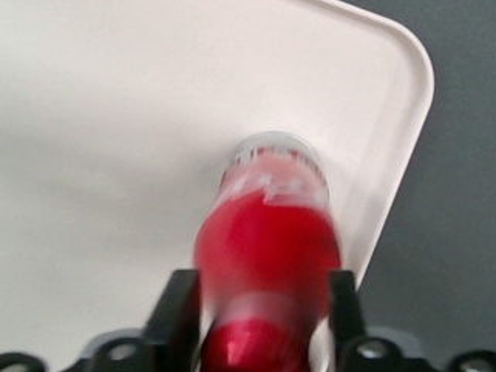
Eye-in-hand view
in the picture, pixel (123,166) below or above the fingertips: Above.
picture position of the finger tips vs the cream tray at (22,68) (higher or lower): Lower.
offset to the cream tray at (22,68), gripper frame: Left by 124 mm; up by 50 mm; forward by 146 mm.
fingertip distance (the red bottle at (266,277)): 10 mm.
